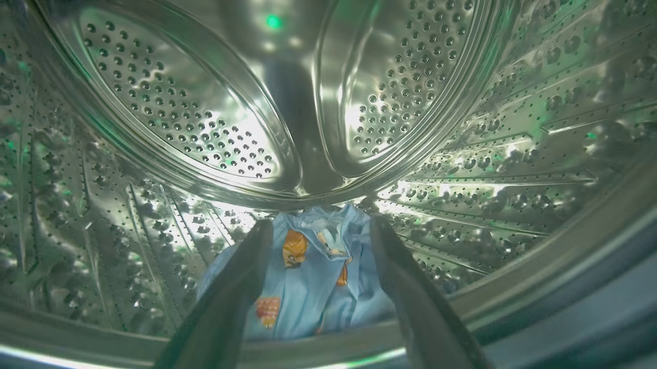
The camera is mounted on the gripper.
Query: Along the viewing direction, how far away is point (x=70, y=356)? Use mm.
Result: 120 mm.
